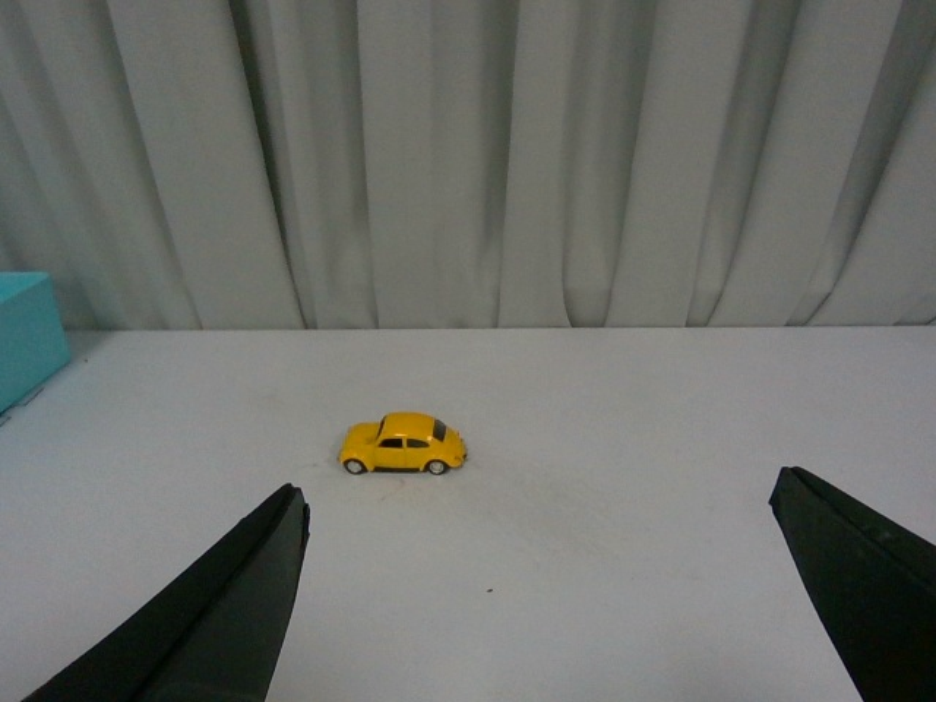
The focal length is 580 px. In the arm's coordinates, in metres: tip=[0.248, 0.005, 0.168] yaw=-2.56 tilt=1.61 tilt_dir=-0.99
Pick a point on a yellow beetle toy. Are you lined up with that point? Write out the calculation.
Yellow beetle toy: at (404, 448)
Going straight down, the gripper lands: below the image
Error right in the image ≈ -0.064 m
Error up in the image ≈ 0.294 m
Image right, in the arm's axes = (cos(yaw), sin(yaw)) = (cos(-2.56), sin(-2.56)) = (-0.836, -0.549)
Image up, in the arm's axes = (-sin(yaw), cos(yaw)) = (0.549, -0.836)
Move = error right * image right + error up * image up = -0.064 * (-0.836, -0.549) + 0.294 * (0.549, -0.836) = (0.215, -0.211) m
Target = tip + move = (0.248, 0.005) + (0.215, -0.211) = (0.463, -0.206) m
Length of the move = sqrt(0.215^2 + (-0.211)^2) = 0.301 m
Lined up (within 0.02 m)? 0.301 >= 0.02, so no
